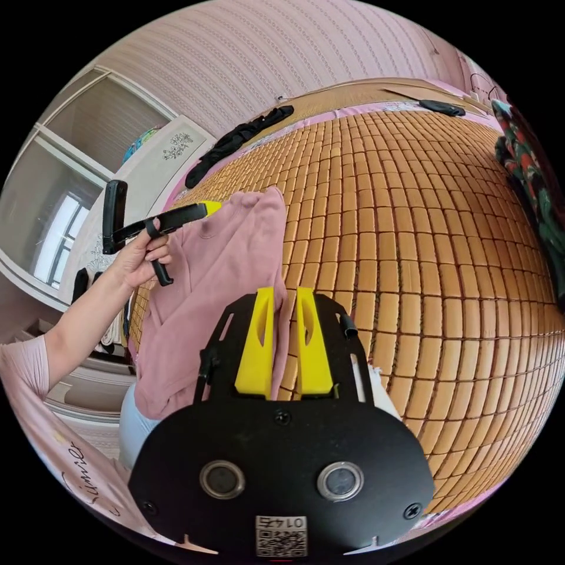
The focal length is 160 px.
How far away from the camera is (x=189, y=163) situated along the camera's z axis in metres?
0.968

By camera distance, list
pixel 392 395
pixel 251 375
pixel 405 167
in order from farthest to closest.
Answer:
pixel 405 167 > pixel 392 395 > pixel 251 375

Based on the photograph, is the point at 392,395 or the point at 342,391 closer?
the point at 342,391

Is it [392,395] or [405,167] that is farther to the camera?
[405,167]

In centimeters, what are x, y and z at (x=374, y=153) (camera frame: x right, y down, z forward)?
(15.3, -22.7, 19.7)

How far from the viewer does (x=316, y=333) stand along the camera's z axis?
8.1 centimetres

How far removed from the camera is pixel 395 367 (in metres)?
0.118

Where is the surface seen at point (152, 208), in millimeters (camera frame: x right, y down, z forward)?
(-911, -553, 843)

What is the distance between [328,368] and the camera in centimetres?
6.5

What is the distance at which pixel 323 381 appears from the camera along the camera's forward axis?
60 millimetres

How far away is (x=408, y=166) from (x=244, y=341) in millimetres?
303

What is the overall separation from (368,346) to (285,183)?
11.92 inches

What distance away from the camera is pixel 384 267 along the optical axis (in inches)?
5.95

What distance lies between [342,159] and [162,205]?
4.035 ft

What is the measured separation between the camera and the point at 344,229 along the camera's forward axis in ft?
0.617

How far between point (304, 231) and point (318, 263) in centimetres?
5.7

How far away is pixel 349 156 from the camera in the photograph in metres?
0.222

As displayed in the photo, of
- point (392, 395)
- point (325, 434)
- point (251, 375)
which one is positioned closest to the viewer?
point (325, 434)

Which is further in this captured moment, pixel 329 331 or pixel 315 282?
pixel 315 282

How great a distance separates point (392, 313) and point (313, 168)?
0.279 metres

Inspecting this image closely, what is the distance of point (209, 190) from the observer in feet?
1.635

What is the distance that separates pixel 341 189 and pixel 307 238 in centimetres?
9.5

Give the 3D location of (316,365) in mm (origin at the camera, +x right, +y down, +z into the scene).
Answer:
(14, 33, 66)
